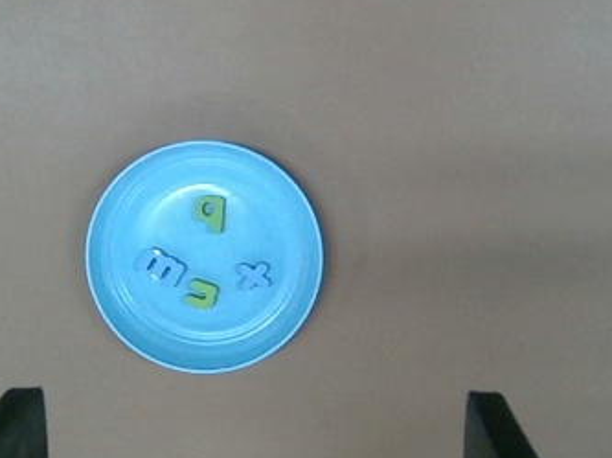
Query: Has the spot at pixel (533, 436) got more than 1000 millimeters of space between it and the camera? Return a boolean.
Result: False
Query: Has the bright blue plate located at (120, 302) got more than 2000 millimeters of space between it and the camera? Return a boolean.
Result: False
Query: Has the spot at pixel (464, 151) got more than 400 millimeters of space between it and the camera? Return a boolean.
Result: True
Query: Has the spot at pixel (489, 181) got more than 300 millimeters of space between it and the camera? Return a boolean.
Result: True
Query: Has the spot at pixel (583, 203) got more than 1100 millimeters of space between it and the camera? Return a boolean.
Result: False
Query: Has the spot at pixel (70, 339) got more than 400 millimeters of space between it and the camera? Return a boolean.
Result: True
